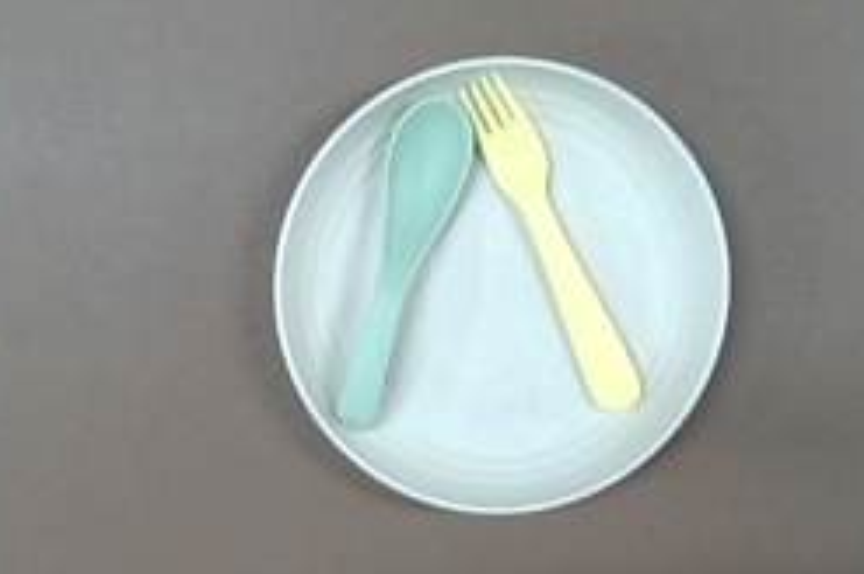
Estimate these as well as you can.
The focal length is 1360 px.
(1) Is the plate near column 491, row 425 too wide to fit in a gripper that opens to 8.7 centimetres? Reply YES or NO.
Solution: YES.
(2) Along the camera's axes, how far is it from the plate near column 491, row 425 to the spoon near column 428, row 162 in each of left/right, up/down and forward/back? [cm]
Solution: Left 3.1 centimetres, then up 11.3 centimetres, then back 3.3 centimetres.
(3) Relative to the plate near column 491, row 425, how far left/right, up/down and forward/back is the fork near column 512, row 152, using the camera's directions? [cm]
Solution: Right 0.7 centimetres, then up 11.9 centimetres, then back 2.8 centimetres.
